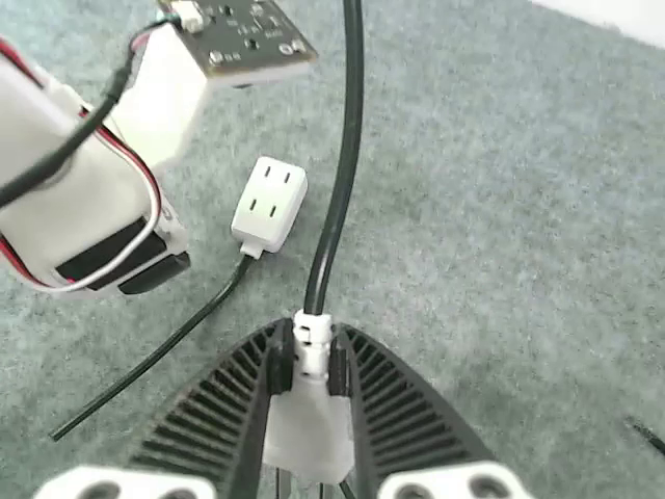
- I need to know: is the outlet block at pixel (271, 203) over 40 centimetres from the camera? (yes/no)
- no
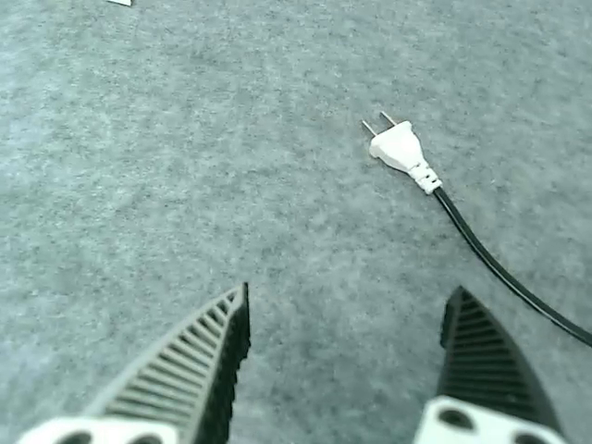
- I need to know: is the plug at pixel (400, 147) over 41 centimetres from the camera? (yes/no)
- no
